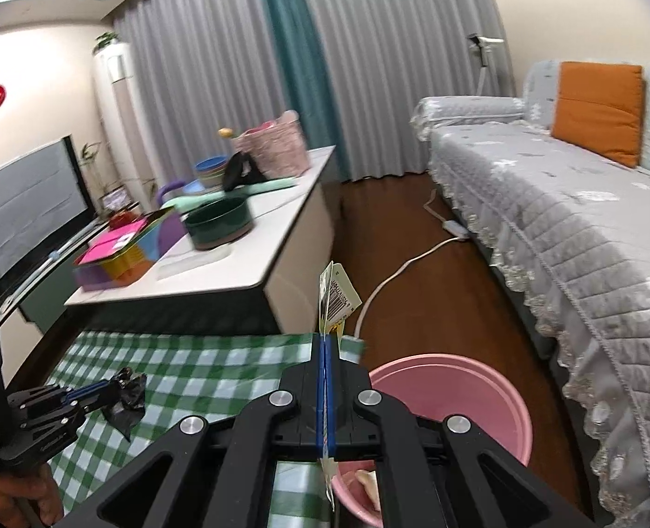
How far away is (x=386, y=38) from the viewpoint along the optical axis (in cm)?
152.9

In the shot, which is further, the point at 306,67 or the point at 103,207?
the point at 306,67

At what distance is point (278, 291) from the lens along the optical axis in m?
0.44

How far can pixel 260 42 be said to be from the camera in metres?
1.60

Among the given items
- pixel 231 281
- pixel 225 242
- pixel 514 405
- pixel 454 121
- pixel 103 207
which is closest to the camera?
pixel 514 405

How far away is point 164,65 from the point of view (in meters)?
1.67

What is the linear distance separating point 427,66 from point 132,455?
2.38 m

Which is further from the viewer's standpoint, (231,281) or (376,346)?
(376,346)

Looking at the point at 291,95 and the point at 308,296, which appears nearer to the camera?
the point at 308,296

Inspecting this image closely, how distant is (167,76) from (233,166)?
1.92 metres

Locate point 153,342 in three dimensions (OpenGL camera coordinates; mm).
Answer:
(-331, -148, -464)

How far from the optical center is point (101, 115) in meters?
1.47

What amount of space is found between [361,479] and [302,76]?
213.4cm

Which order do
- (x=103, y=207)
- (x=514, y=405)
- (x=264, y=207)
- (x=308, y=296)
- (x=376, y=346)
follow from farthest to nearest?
(x=103, y=207) > (x=376, y=346) > (x=264, y=207) > (x=308, y=296) > (x=514, y=405)

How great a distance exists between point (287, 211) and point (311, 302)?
0.20 metres

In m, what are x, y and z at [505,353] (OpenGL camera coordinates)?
(0.471, -0.230, -0.611)

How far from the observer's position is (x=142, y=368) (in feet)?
1.34

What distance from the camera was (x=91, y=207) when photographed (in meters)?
1.38

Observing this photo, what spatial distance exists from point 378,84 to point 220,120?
1241 millimetres

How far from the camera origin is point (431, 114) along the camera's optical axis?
133.2cm

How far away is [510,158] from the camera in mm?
666

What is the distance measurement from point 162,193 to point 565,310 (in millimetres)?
1185

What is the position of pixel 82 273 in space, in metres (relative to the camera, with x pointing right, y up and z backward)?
(-0.551, -0.015, -0.475)
